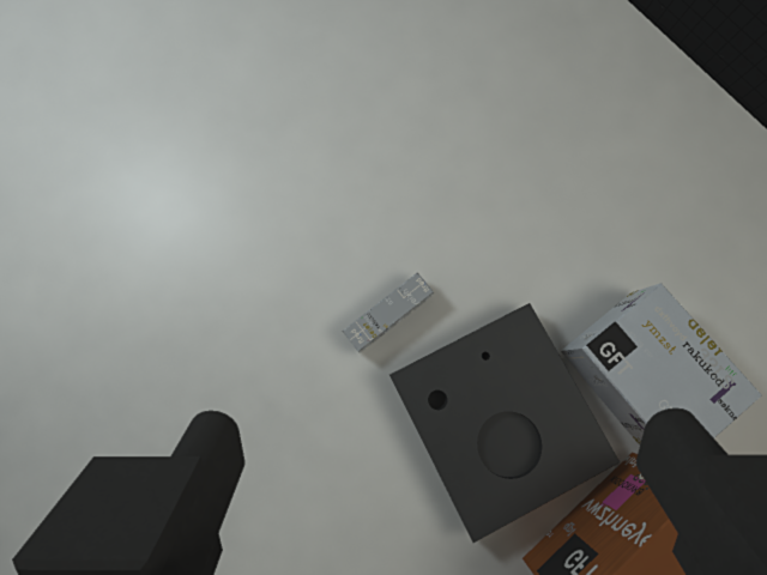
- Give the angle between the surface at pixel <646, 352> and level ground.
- 0 deg.
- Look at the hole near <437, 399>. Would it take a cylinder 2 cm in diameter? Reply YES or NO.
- NO.
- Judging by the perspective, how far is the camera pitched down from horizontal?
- 80 deg.
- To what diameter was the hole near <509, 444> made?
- 4 cm.
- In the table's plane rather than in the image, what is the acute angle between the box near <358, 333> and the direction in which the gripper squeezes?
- 38 deg.
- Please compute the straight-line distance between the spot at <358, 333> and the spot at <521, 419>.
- 11 cm.
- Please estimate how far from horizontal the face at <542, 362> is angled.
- 0 deg.
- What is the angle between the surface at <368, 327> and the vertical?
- 90 deg.
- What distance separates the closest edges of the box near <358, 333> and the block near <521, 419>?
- 2 cm.
